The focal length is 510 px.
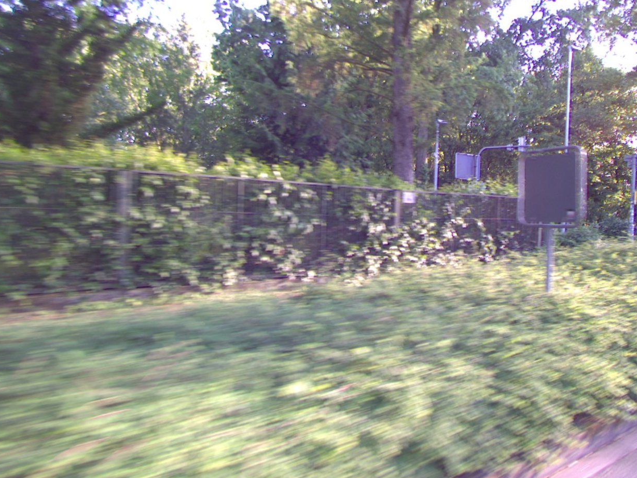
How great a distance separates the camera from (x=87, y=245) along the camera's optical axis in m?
6.81

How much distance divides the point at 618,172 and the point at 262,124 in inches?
2059

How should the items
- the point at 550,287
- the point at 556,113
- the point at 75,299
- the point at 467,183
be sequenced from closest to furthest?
the point at 550,287 < the point at 75,299 < the point at 467,183 < the point at 556,113

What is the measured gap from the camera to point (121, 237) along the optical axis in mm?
6989

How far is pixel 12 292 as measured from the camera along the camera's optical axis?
633 cm

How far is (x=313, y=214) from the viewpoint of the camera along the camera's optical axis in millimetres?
8890

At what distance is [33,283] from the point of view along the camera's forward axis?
653 centimetres

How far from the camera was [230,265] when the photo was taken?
787 cm

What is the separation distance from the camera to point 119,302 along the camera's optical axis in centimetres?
686

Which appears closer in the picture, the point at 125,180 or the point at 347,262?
the point at 125,180

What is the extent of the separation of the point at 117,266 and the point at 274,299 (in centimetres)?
222

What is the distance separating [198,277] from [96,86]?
3314mm

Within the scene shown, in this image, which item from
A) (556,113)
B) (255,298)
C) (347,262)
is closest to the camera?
(255,298)

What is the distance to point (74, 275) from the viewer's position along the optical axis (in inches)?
267

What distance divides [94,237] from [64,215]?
463 mm

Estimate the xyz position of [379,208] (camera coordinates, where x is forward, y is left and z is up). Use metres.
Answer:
(9.88, -1.19, 0.57)

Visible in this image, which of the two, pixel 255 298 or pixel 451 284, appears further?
pixel 255 298

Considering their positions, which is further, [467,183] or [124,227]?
[467,183]

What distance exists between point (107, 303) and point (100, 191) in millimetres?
1429

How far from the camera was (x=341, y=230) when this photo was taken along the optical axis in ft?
30.5

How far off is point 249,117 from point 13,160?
505 inches

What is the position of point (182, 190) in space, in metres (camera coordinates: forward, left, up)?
(7.51, 1.93, 0.67)

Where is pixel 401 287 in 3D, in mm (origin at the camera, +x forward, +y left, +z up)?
(5288, -859, -480)
